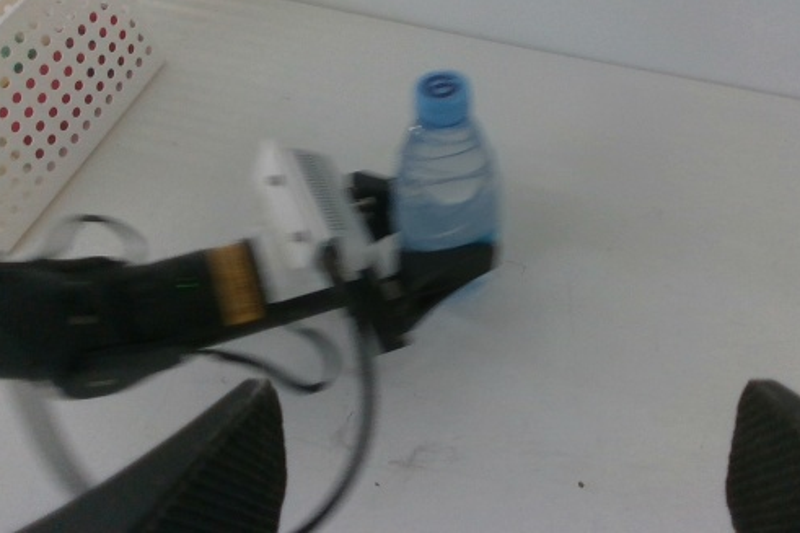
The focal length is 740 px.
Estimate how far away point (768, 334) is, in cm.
48.0
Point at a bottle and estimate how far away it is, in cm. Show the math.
Pixel: (445, 185)
Edges: (447, 70), (447, 248)
Size in the image = 248 - 70 = 178 px
Actual size ≈ 9.9 cm
Depth = focal length * actual size / size in the image = 740 * 9.9 / 178 = 41.2 cm
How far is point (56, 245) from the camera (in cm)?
57.1
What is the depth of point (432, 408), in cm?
47.5
